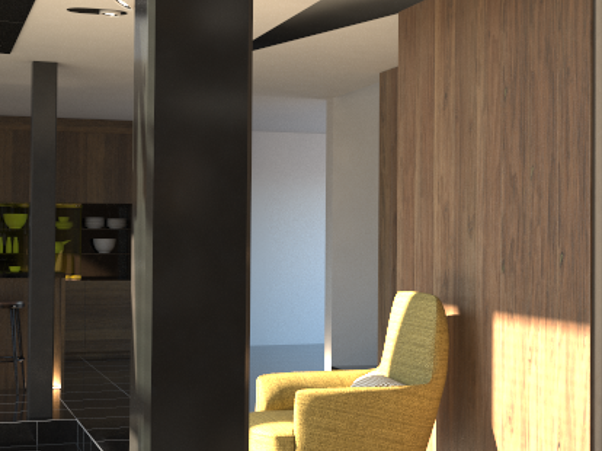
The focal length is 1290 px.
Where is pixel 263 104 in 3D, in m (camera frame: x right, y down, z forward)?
(-0.36, -1.21, 13.01)

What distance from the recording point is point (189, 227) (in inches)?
88.3

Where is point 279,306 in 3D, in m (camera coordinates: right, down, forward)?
(-0.25, 1.02, 16.53)

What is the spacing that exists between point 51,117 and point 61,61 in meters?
0.43

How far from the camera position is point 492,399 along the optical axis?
243 inches

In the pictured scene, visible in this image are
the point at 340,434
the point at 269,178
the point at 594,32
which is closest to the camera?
the point at 594,32

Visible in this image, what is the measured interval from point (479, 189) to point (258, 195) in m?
10.2

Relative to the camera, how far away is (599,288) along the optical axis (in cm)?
524

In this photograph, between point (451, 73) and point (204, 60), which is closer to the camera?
point (204, 60)

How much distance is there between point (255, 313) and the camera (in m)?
16.4

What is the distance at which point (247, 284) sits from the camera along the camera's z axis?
2271 millimetres

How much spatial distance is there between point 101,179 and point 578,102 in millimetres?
10318

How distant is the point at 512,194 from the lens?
5956 millimetres

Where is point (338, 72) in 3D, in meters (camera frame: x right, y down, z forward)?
(0.30, -1.23, 10.35)

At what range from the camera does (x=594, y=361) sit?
17.2ft

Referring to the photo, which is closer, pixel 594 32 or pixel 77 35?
pixel 594 32

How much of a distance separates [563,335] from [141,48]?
11.6ft

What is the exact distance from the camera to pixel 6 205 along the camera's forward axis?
1520 cm

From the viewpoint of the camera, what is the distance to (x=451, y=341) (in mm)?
6674

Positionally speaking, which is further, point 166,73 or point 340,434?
point 340,434

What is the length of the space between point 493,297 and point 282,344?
1050 centimetres

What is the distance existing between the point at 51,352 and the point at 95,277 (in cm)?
578

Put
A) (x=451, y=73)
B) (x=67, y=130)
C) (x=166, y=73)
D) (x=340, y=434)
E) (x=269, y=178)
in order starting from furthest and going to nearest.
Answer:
1. (x=269, y=178)
2. (x=67, y=130)
3. (x=451, y=73)
4. (x=340, y=434)
5. (x=166, y=73)
